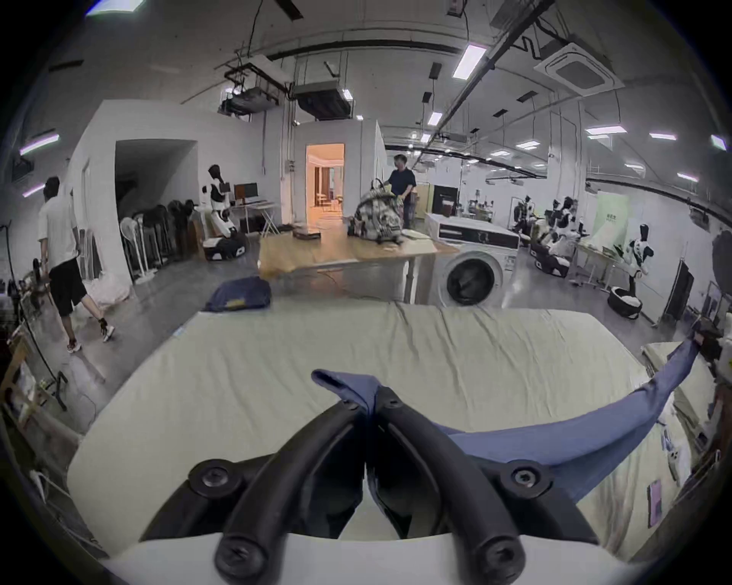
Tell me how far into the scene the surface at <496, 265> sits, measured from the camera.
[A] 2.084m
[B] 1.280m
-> B
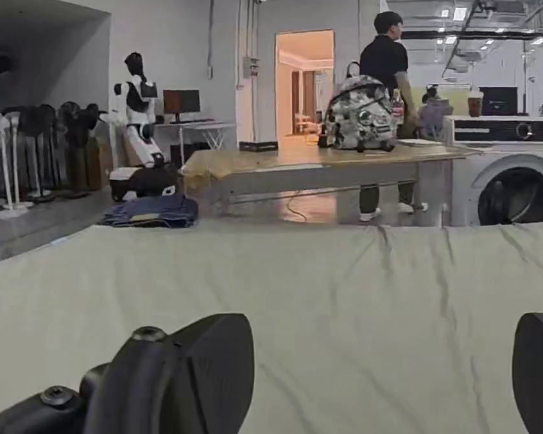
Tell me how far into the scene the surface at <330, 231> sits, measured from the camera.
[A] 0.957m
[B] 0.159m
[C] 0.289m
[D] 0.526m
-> A
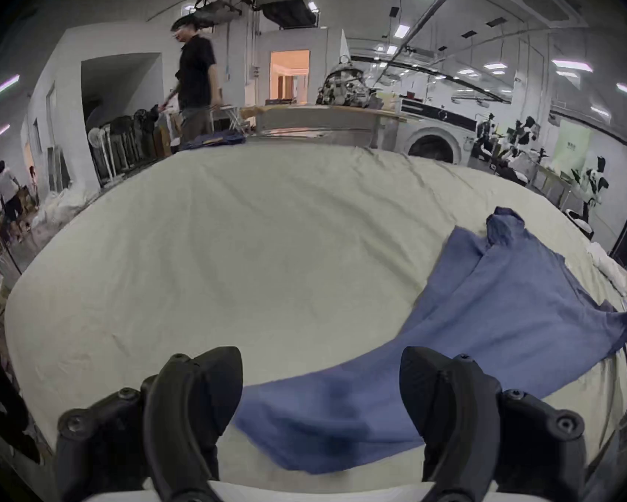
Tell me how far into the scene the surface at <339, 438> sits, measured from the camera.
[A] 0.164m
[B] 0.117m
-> B
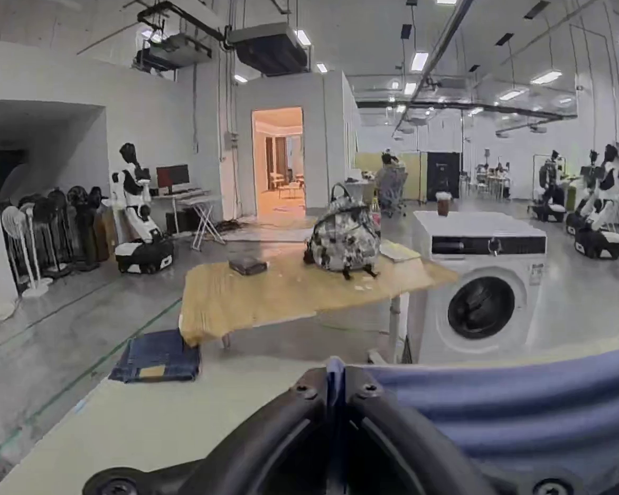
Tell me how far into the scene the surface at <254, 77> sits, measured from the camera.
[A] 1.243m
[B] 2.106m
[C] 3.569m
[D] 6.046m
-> D
